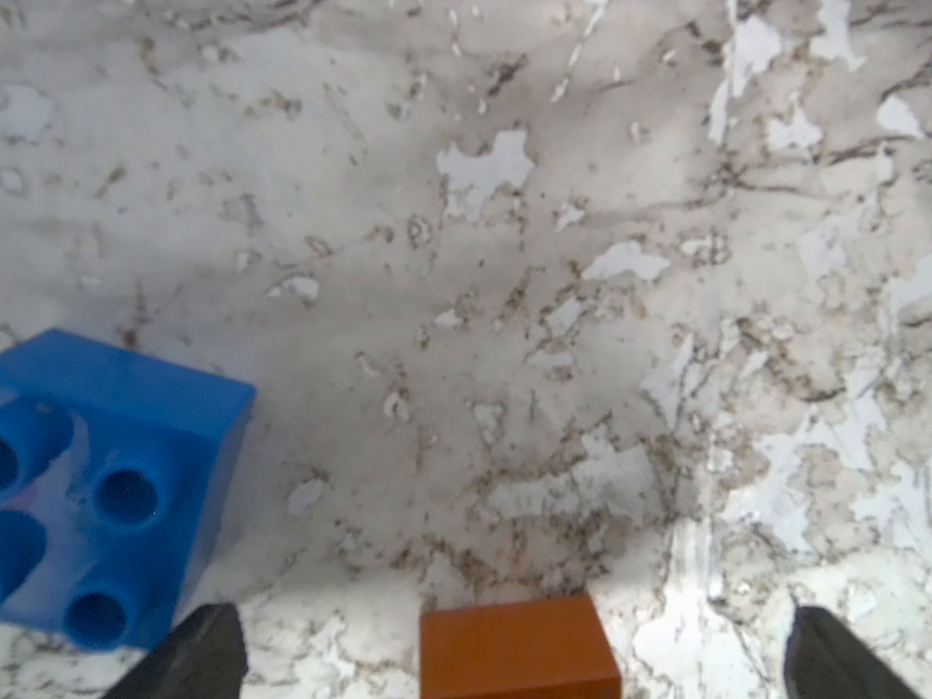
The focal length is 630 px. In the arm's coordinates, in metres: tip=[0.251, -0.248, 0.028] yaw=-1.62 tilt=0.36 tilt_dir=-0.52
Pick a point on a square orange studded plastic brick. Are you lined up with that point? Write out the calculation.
Square orange studded plastic brick: at (516, 664)
Going straight down, the gripper lands at: (485, 554)
Offset right in the image ≈ 0.001 m
Offset up in the image ≈ -0.007 m
Image right, in the arm's axes = (cos(yaw), sin(yaw)) = (cos(-1.62), sin(-1.62)) = (-0.049, -0.999)
Image up, in the arm's axes = (-sin(yaw), cos(yaw)) = (0.999, -0.049)
Move = offset right × image right + offset up × image up = 0.001 × (-0.049, -0.999) + (-0.007) × (0.999, -0.049) = (-0.007, -0.001) m
Target = tip + move = (0.251, -0.248) + (-0.007, -0.001) = (0.244, -0.249) m
Distance to move = √((-0.007)² + (-0.001)²) = 0.007 m
Lined up (within 0.02 m)? 0.007 < 0.02, so yes
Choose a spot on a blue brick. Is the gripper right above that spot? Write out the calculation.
Blue brick: at (94, 439)
Going straight down, the gripper lands at: (485, 554)
Offset right in the image ≈ -0.056 m
Offset up in the image ≈ 0.031 m
Image right, in the arm's axes = (cos(yaw), sin(yaw)) = (cos(-1.62), sin(-1.62)) = (-0.049, -0.999)
Image up, in the arm's axes = (-sin(yaw), cos(yaw)) = (0.999, -0.049)
Move = offset right × image right + offset up × image up = -0.056 × (-0.049, -0.999) + 0.031 × (0.999, -0.049) = (0.034, 0.054) m
Target = tip + move = (0.251, -0.248) + (0.034, 0.054) = (0.285, -0.194) m
Distance to move = √(0.034² + 0.054²) = 0.064 m
Lined up (within 0.02 m)? 0.064 ≥ 0.02, so no
